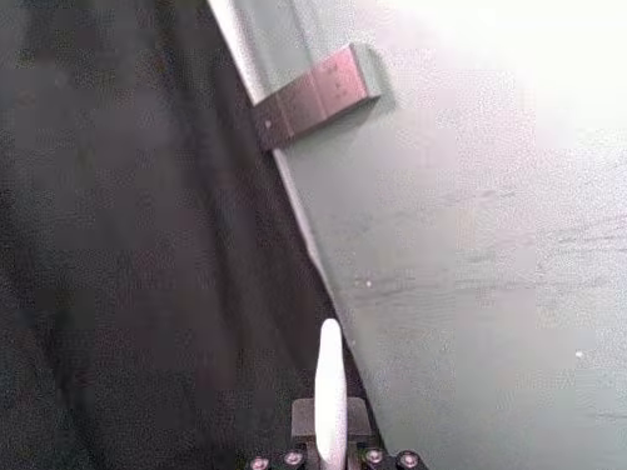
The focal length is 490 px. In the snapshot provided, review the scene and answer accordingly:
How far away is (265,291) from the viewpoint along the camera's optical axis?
3.084 feet

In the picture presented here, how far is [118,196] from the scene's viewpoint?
0.837 metres

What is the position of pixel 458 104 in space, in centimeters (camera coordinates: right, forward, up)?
(20.4, 69.7, 18.4)

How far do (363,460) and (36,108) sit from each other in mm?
832

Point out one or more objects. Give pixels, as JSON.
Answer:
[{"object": "spoon handle", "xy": [328, 390]}]

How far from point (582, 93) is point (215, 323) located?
2.238 ft

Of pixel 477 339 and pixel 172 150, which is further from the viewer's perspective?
pixel 172 150

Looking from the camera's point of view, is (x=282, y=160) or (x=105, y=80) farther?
(x=282, y=160)

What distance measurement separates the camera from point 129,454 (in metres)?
0.831

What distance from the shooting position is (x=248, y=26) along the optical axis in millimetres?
905

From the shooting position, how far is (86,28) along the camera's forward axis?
0.816 meters

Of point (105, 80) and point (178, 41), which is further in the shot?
point (178, 41)

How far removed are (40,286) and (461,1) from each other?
75.0cm

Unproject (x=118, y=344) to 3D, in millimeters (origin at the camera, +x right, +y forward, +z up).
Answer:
(-333, 829, -187)

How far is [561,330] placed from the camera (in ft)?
2.270

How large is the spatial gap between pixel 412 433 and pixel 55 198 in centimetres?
75.9

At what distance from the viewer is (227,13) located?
0.911 m

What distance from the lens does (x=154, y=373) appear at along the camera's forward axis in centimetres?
86.1
